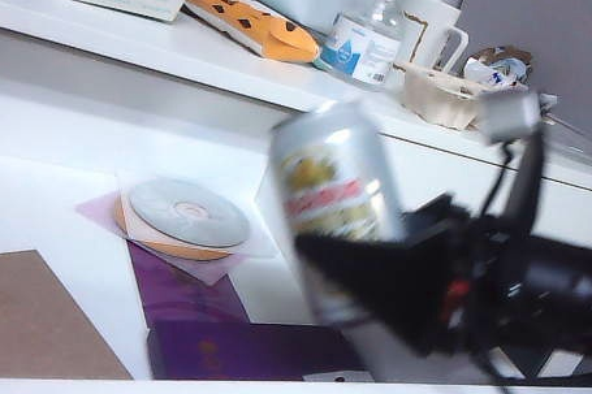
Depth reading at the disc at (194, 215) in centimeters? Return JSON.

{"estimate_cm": 57.7}

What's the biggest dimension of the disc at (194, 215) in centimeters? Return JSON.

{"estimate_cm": 11.4}

